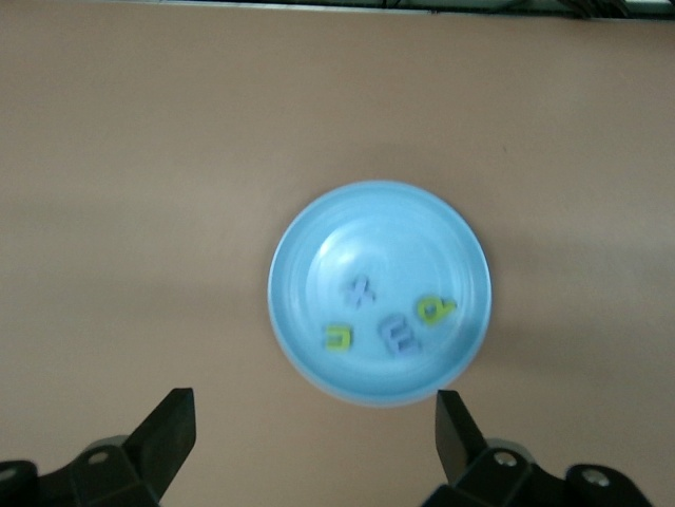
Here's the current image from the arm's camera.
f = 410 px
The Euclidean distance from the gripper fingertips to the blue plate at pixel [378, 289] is 23.2 centimeters.
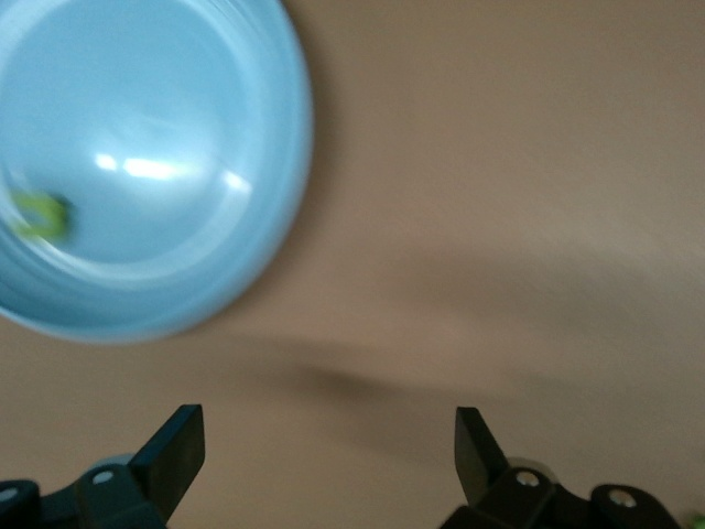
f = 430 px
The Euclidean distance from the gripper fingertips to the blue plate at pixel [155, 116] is 17.0 centimeters.
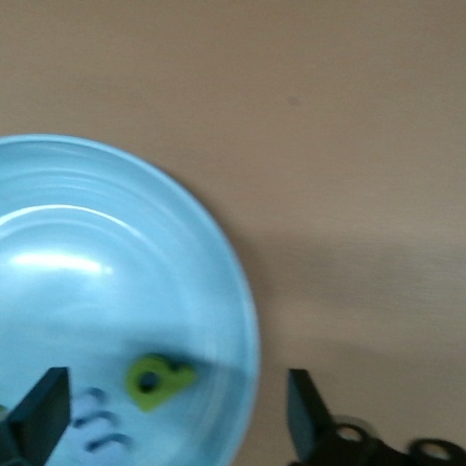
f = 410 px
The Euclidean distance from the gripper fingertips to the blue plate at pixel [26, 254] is 10.6 centimeters.
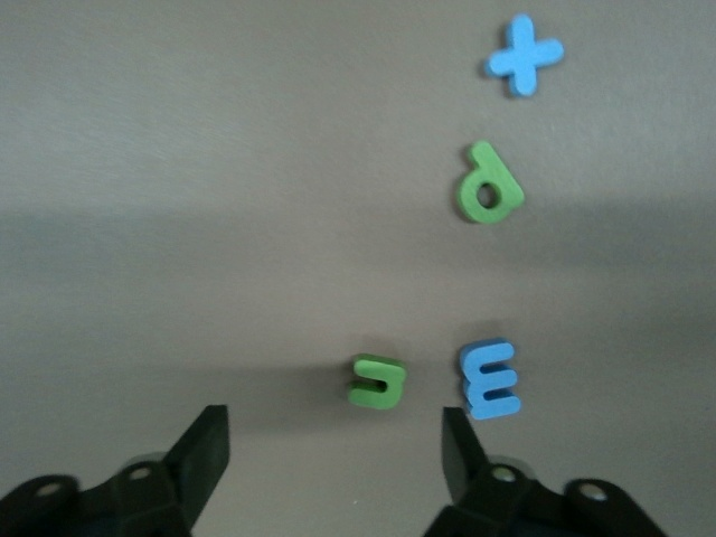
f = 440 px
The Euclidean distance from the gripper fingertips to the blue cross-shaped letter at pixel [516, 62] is 16.5 centimeters.
